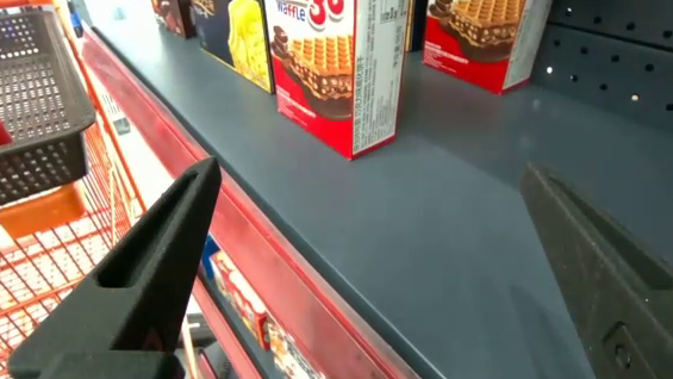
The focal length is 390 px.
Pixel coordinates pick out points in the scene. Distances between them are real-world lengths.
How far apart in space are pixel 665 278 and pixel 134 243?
0.114 metres

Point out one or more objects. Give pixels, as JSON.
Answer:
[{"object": "red-and-white wafer box", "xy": [335, 53]}, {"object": "bare grey shelf board", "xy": [442, 206]}]

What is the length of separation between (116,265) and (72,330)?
17 millimetres

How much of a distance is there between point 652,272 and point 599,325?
0.016m

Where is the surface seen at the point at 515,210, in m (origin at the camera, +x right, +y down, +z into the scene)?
(0.118, 0.014, 0.255)

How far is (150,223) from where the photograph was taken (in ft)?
0.306

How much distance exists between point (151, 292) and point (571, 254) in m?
0.098

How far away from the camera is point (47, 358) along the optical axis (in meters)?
0.064

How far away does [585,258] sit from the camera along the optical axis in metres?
0.091

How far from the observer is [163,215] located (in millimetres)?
98

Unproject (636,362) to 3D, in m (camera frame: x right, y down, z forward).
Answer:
(0.059, 0.034, 0.075)

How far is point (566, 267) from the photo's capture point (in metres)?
0.100

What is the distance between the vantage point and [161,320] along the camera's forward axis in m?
0.083

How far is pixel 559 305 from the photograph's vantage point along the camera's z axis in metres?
0.197

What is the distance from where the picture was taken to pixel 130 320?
71 mm
